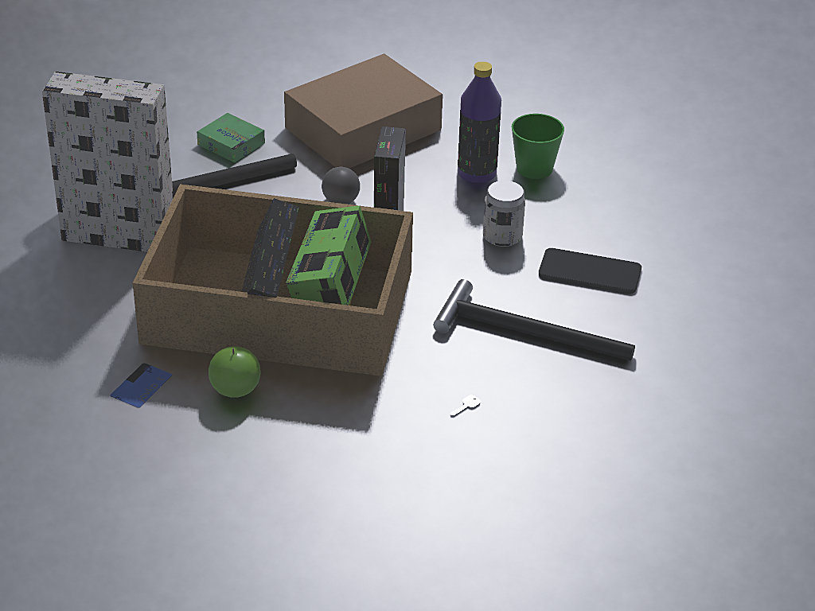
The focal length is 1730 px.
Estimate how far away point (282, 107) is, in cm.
317.1
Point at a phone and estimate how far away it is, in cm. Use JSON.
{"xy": [590, 270], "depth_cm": 279.9}
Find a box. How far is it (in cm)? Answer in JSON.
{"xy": [271, 250], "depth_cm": 259.1}
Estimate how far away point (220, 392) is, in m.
2.537
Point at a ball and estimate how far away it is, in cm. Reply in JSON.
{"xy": [341, 185], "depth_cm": 289.3}
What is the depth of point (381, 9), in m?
3.459
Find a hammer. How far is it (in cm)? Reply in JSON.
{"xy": [524, 324], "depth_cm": 267.0}
